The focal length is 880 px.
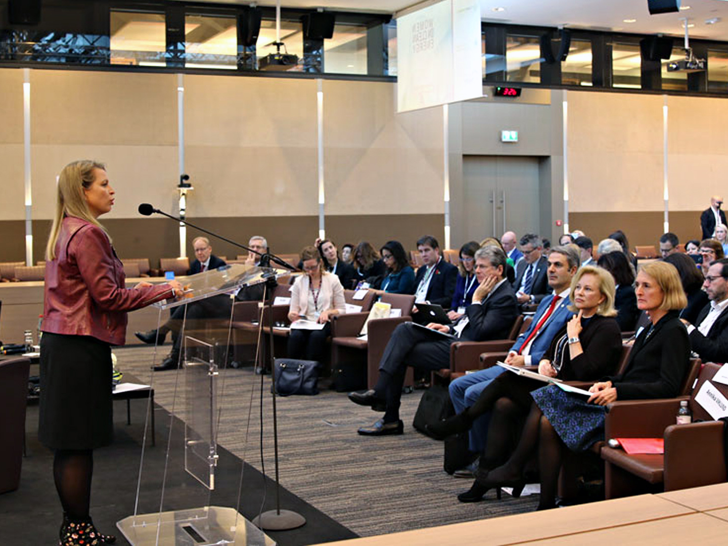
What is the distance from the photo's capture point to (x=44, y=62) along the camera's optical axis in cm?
1319

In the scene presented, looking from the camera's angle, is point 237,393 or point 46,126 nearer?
point 237,393

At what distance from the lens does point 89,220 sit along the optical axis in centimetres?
341

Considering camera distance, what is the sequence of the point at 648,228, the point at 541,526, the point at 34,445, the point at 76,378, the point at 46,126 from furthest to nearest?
the point at 648,228, the point at 46,126, the point at 34,445, the point at 76,378, the point at 541,526

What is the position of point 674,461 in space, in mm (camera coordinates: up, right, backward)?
(-739, 1218, -3433)

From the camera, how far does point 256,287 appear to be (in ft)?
21.3

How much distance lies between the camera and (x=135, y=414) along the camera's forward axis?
6.70 metres

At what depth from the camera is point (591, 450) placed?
13.3 ft

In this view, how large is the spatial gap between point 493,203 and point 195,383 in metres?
12.8

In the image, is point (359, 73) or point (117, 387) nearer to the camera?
point (117, 387)

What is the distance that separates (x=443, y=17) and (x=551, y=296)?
25.6 feet

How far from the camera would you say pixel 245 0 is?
14106 mm

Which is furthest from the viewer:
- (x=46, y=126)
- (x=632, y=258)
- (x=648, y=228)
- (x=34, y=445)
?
(x=648, y=228)

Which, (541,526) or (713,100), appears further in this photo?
(713,100)

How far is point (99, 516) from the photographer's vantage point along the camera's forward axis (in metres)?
4.17

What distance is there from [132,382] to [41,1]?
881 cm

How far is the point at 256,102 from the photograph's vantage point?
1428cm

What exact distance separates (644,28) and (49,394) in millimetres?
15435

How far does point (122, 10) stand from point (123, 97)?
140cm

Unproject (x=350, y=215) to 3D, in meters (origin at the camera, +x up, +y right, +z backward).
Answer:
(0.99, -0.23, -14.89)

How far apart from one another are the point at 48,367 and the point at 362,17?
1268cm

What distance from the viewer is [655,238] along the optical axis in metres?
17.1

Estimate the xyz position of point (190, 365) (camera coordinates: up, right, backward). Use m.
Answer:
(-0.37, -0.70, -3.55)
